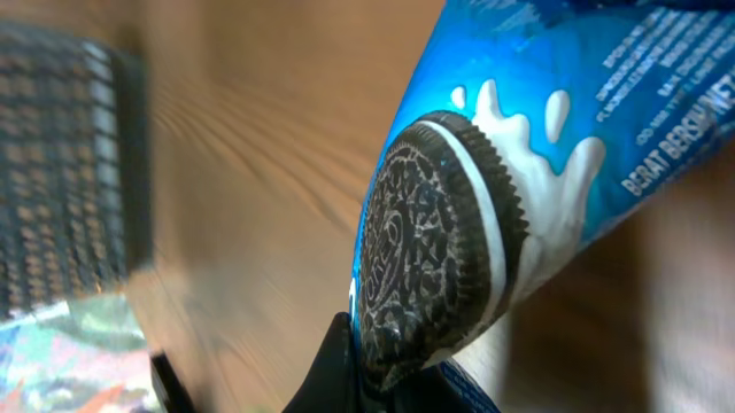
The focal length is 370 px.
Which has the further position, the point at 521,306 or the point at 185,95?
the point at 185,95

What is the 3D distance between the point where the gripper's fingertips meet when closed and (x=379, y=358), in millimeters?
31

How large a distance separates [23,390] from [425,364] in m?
1.168

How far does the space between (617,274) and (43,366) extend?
1.154 meters

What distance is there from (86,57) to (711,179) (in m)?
0.567

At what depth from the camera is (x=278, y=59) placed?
0.791ft

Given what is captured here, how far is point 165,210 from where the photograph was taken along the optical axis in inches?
19.39

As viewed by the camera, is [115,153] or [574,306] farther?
[115,153]

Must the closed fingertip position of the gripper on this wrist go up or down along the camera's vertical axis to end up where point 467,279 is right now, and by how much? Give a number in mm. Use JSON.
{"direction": "up", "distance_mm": 24}

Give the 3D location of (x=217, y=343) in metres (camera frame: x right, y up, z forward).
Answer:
(-0.160, -0.151, 0.405)

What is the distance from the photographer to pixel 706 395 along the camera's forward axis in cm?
10.2

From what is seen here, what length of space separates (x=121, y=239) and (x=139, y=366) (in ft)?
2.121

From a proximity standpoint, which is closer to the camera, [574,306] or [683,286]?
[683,286]

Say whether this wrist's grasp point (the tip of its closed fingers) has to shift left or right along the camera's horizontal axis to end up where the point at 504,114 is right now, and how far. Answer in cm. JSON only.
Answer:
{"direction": "right", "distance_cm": 2.1}

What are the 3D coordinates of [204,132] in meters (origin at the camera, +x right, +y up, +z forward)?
(-0.151, 0.069, 0.352)

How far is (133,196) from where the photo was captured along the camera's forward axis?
523 mm

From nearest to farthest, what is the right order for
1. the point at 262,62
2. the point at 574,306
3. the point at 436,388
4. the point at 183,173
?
the point at 436,388
the point at 574,306
the point at 262,62
the point at 183,173

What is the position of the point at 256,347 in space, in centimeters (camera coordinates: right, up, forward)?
(-9.4, -12.5, 32.6)

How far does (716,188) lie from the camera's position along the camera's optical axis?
9.5 centimetres

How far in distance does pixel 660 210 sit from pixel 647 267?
1.7cm

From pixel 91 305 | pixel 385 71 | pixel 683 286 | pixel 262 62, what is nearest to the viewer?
pixel 683 286

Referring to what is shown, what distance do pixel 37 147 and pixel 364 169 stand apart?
1.472ft

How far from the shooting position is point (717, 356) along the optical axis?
0.326 feet

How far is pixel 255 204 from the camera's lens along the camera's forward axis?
0.959 feet

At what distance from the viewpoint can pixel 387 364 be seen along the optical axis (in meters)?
0.064

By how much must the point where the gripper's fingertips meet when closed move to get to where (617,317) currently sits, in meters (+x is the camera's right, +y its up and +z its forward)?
(0.080, 0.000, 0.021)

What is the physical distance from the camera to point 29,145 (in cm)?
42.2
